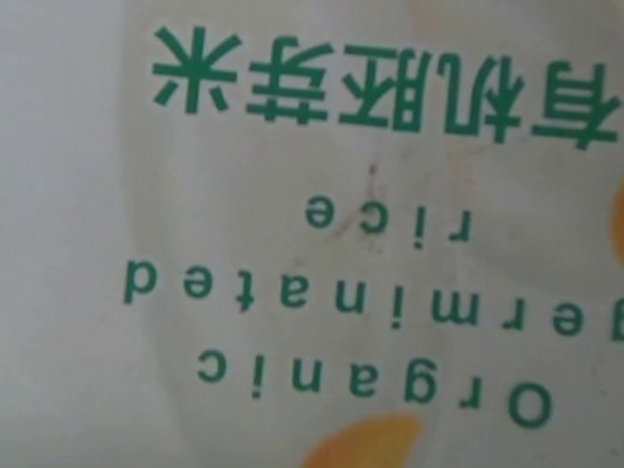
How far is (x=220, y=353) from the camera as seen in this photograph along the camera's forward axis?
136 millimetres

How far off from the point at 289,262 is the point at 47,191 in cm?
5.0

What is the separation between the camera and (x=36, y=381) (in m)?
0.134

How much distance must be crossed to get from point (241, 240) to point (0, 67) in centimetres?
5.9

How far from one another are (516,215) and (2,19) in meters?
0.110

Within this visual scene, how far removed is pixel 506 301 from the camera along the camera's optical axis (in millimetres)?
136

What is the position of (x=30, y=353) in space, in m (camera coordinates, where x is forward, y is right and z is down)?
(0.134, -0.056, 0.023)

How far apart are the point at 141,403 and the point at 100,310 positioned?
0.020 metres

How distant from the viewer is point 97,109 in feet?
0.430

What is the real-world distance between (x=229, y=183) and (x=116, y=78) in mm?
31

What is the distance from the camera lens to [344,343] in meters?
0.136

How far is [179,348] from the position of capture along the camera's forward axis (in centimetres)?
13.5

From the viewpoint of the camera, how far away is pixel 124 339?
5.31 inches

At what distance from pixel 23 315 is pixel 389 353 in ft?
0.239

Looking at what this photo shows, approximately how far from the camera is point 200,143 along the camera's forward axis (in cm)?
13.2

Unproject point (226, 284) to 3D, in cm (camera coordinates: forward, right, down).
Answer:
(13.4, -1.7, 1.0)

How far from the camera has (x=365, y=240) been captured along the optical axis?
13.3 cm

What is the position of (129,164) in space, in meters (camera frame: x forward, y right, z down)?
(0.132, -0.036, -0.014)
